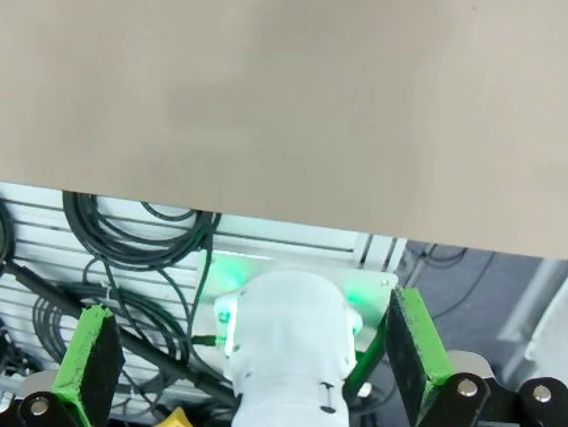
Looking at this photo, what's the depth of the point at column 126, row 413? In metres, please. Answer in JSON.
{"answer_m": 0.724}
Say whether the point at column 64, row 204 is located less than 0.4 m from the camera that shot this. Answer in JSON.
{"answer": false}
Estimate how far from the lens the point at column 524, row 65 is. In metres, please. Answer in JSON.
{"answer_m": 0.292}
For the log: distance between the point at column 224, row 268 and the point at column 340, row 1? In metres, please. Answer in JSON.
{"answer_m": 0.359}
